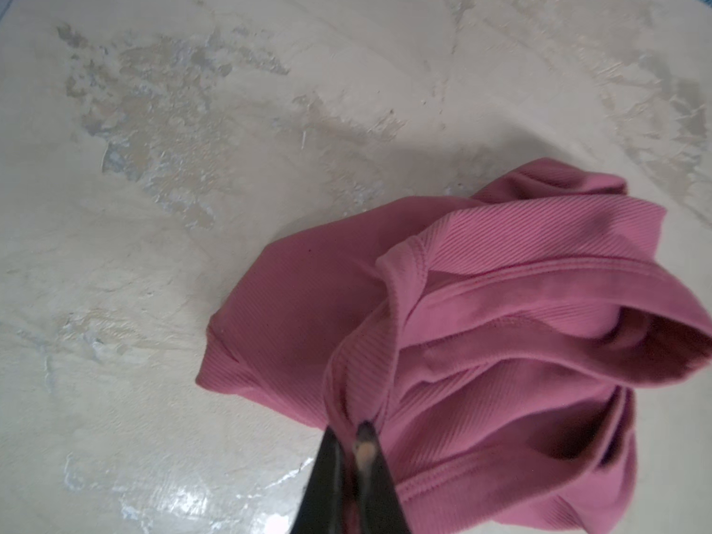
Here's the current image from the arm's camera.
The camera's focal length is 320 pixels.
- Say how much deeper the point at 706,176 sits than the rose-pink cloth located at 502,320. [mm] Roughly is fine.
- approximately 93 mm
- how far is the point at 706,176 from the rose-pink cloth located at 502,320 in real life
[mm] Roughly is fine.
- approximately 245 mm
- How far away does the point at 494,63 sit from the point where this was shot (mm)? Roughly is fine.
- approximately 236 mm
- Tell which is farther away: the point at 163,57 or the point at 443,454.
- the point at 163,57
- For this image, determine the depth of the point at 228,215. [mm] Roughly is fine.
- approximately 191 mm
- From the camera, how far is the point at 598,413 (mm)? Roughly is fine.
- approximately 181 mm
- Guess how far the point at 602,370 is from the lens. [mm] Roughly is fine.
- approximately 169 mm
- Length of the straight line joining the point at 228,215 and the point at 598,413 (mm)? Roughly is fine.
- approximately 237 mm
